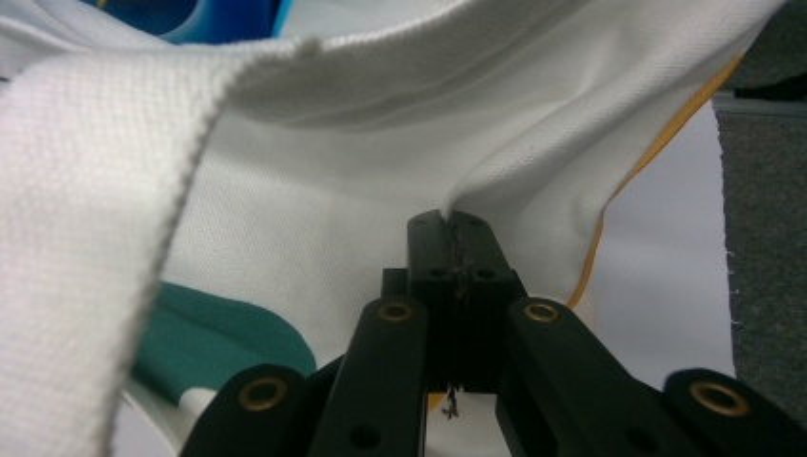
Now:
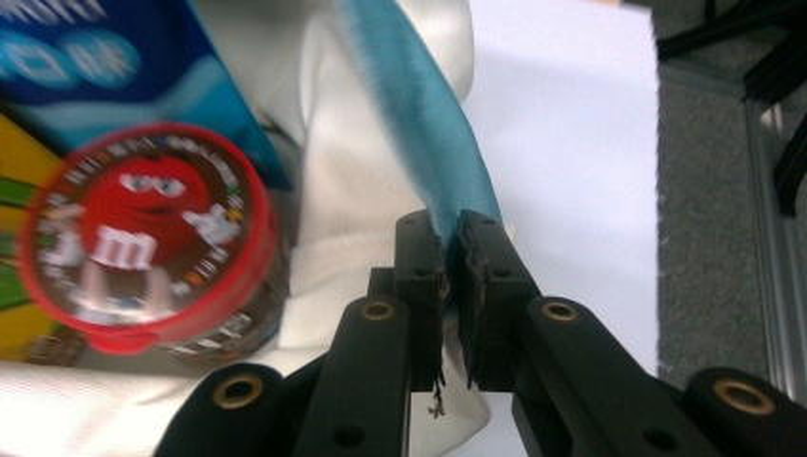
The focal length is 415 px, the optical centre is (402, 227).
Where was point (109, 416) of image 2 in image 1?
hidden
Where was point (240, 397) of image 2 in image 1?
on the gripper
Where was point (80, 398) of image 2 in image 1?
hidden
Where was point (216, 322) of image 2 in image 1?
hidden
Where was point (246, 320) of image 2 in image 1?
hidden
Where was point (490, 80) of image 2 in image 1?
hidden
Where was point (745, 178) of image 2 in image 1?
out of view
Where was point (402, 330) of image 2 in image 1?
on the gripper
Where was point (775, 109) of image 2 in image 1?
out of view
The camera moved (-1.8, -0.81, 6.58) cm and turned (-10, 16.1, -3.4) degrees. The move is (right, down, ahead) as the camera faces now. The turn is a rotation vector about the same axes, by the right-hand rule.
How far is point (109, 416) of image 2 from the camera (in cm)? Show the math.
Match in image 1: hidden, so can't triangulate
Estimated depth ≈ 13.9 cm
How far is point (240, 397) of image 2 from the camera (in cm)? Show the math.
Match in image 1: it moves with the camera, so can't triangulate
Estimated depth ≈ 5.7 cm
